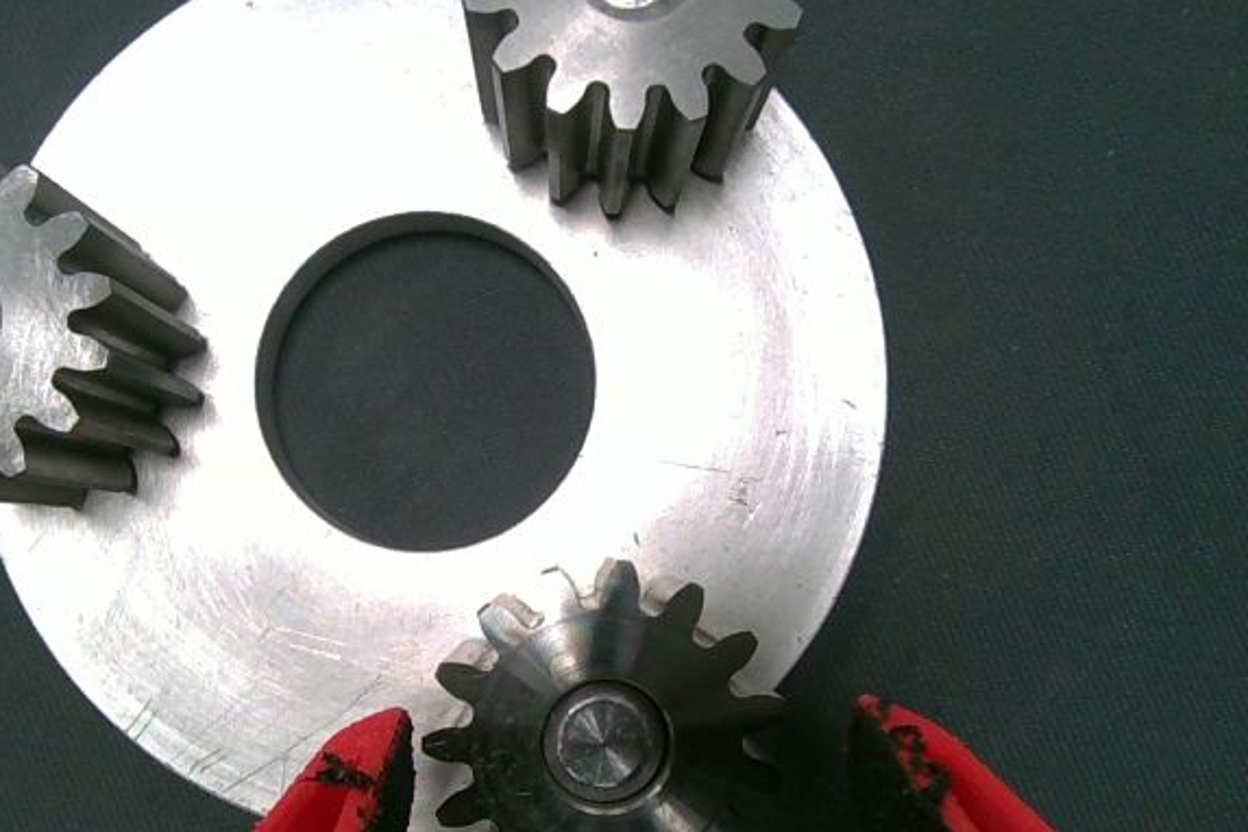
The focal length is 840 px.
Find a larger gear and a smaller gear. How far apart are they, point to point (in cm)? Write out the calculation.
Larger gear: at (20, 336), depth ≈ 10.1 cm
Smaller gear: at (602, 743), depth ≈ 9.4 cm
Difference across the image ≈ 8.5 cm
Depth difference = 10.1 - 9.4 = 0.7 cm
Distance = √(difference across the image² + depth difference²) = √(8.5² + 0.7²) = 8.5 cm
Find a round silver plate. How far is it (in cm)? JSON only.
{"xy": [262, 127], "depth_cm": 12.9}
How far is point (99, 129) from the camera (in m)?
0.13
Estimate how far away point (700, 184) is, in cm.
12.9
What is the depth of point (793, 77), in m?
0.14
